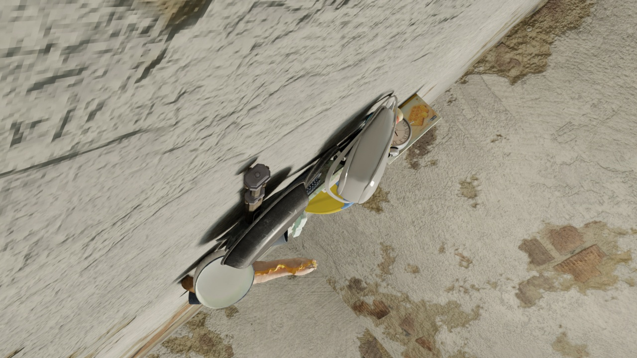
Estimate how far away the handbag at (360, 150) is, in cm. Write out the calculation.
Edges: (397, 97), (331, 196)
Real span across the view ≈ 23.3 cm
Span in pixels = sqrt((397 - 331)^2 + (196 - 97)^2) = 119 px
Focal length ≈ 460 px
Depth = focal length * real span / span in pixels = 460 * 23.3 / 119 = 90.1 cm
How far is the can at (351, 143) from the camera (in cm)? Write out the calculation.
Edges: (360, 128), (339, 161)
Real span across the view ≈ 8.5 cm
Span in pixels = sqrt((360 - 339)^2 + (161 - 128)^2) = 39 px
Depth = focal length * real span / span in pixels = 460 * 8.5 / 39 = 100.3 cm
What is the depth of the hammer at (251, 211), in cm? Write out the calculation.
Edges: (267, 166), (220, 248)
Real span across the view ≈ 13.3 cm
Span in pixels = sqrt((267 - 220)^2 + (248 - 166)^2) = 95 px
Depth = focal length * real span / span in pixels = 460 * 13.3 / 95 = 64.4 cm
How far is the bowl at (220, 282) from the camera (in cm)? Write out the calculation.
Edges: (193, 278), (254, 278)
Real span across the view ≈ 11.8 cm
Span in pixels = 254 - 193 = 61 px
Depth = focal length * real span / span in pixels = 460 * 11.8 / 61 = 89.0 cm
